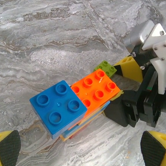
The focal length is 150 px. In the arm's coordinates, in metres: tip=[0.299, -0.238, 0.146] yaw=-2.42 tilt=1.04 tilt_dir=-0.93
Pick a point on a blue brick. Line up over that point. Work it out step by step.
Blue brick: at (58, 107)
Going straight down, the gripper lands at: (66, 161)
Gap right in the image ≈ -0.016 m
Gap up in the image ≈ 0.022 m
Image right, in the arm's axes = (cos(yaw), sin(yaw)) = (cos(-2.42), sin(-2.42)) = (-0.751, -0.661)
Image up, in the arm's axes = (-sin(yaw), cos(yaw)) = (0.661, -0.751)
Move = gap right × image right + gap up × image up = -0.016 × (-0.751, -0.661) + 0.022 × (0.661, -0.751) = (0.027, -0.006) m
Goal = tip + move = (0.299, -0.238) + (0.027, -0.006) = (0.326, -0.244) m
Distance to move = √(0.027² + (-0.006)²) = 0.028 m
Lined up before the move (within 0.02 m)? 0.028 ≥ 0.02, so no
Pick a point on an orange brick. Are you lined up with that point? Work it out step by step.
Orange brick: at (96, 90)
Going straight down, the gripper lands at: (66, 161)
Gap right in the image ≈ 0.018 m
Gap up in the image ≈ 0.051 m
Image right, in the arm's axes = (cos(yaw), sin(yaw)) = (cos(-2.42), sin(-2.42)) = (-0.751, -0.661)
Image up, in the arm's axes = (-sin(yaw), cos(yaw)) = (0.661, -0.751)
Move = gap right × image right + gap up × image up = 0.018 × (-0.751, -0.661) + 0.051 × (0.661, -0.751) = (0.020, -0.050) m
Goal = tip + move = (0.299, -0.238) + (0.020, -0.050) = (0.319, -0.288) m
Distance to move = √(0.020² + (-0.050)²) = 0.054 m
Lined up (within 0.02 m)? 0.054 ≥ 0.02, so no
